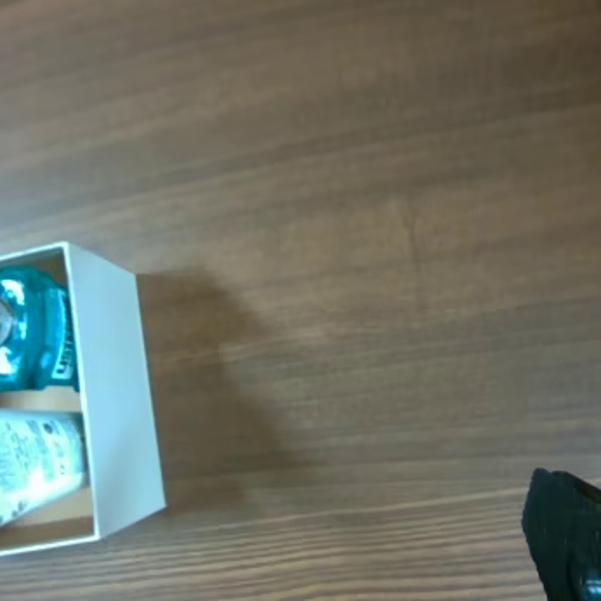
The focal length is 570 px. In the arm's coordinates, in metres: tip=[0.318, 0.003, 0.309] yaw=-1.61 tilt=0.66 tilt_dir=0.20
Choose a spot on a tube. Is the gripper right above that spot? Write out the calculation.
Tube: pixel (21, 445)
Going straight down, the gripper lands at: (350, 426)
Error right in the picture ≈ -0.175 m
Error up in the picture ≈ -0.009 m
Picture right, in the arm's axes = (cos(yaw), sin(yaw)) = (cos(-1.61), sin(-1.61)) = (-0.039, -0.999)
Picture up, in the arm's axes = (-sin(yaw), cos(yaw)) = (0.999, -0.039)
Move = error right × picture right + error up × picture up = -0.175 × (-0.039, -0.999) + (-0.009) × (0.999, -0.039) = (-0.002, 0.175) m
Goal = tip + move = (0.318, 0.003) + (-0.002, 0.175) = (0.316, 0.178) m
Length of the move = √((-0.002)² + 0.175²) = 0.175 m
Lined up (within 0.02 m)? 0.175 ≥ 0.02, so no
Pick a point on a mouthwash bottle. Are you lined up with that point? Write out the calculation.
Mouthwash bottle: pixel (9, 322)
Going straight down, the gripper lands at: (350, 426)
Error right in the picture ≈ -0.181 m
Error up in the picture ≈ 0.058 m
Picture right, in the arm's axes = (cos(yaw), sin(yaw)) = (cos(-1.61), sin(-1.61)) = (-0.039, -0.999)
Picture up, in the arm's axes = (-sin(yaw), cos(yaw)) = (0.999, -0.039)
Move = error right × picture right + error up × picture up = -0.181 × (-0.039, -0.999) + 0.058 × (0.999, -0.039) = (0.065, 0.179) m
Goal = tip + move = (0.318, 0.003) + (0.065, 0.179) = (0.383, 0.182) m
Length of the move = √(0.065² + 0.179²) = 0.190 m
Lined up (within 0.02 m)? 0.190 ≥ 0.02, so no
